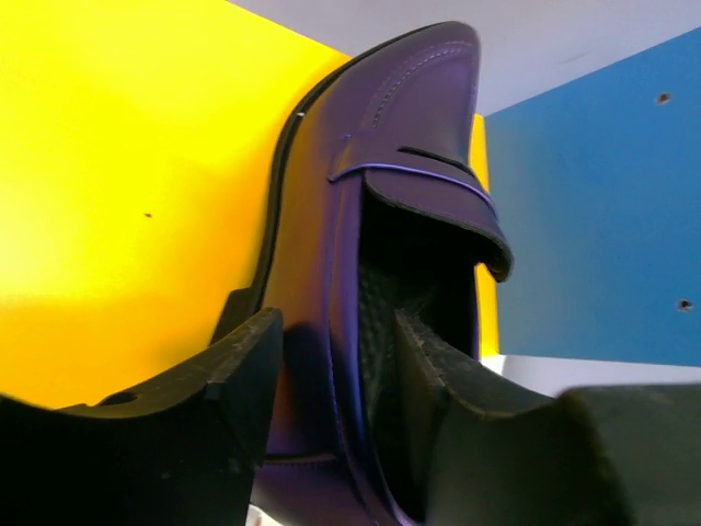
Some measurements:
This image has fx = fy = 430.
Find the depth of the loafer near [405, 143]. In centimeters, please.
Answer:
18.4 centimeters
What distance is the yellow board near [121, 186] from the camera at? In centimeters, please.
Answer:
17.7 centimeters
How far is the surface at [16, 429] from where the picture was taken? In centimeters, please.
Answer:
3.7 centimeters
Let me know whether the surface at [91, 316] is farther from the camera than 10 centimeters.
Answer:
yes
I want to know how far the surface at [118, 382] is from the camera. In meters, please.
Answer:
0.171 meters
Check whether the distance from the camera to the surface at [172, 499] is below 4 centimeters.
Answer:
no
